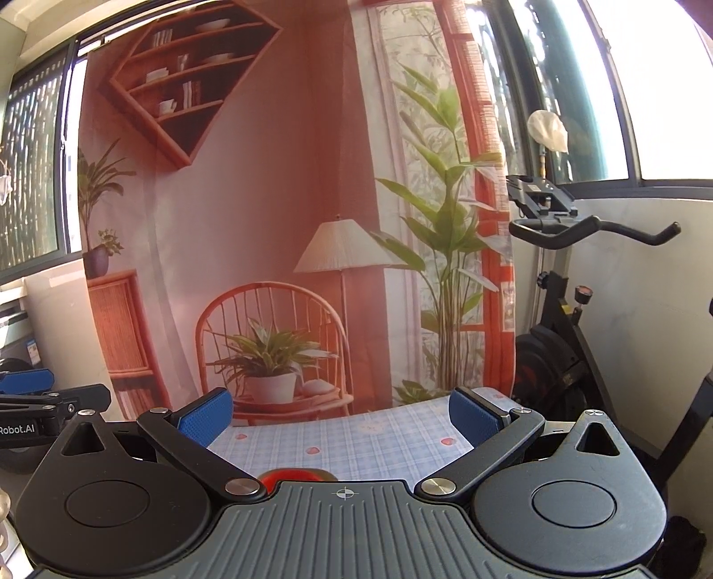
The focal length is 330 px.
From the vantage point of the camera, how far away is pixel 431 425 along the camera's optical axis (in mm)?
661

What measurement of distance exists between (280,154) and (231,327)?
0.455 meters

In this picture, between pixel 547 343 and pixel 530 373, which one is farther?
pixel 530 373

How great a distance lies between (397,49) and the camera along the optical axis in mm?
706

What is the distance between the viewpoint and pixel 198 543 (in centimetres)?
4.1

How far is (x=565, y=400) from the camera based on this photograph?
77.8cm

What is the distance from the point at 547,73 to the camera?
1.009 meters

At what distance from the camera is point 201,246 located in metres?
0.783

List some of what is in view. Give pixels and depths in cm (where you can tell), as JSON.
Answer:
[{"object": "tablecloth", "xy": [379, 438], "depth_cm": 65.0}, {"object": "olive dish", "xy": [323, 474]}, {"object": "red bowl", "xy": [285, 475]}]

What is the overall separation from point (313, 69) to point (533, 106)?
1.100 m

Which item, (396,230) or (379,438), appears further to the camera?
(396,230)

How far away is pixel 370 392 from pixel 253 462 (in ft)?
1.381

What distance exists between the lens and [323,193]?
30.73 inches

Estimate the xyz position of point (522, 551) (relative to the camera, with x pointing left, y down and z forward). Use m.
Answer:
(-0.028, 0.037, 0.036)

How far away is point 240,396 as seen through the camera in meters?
0.886

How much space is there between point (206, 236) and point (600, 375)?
1.094 meters

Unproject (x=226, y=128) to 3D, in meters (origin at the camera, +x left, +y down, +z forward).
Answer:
(0.288, -0.463, 0.718)

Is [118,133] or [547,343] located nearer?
[118,133]
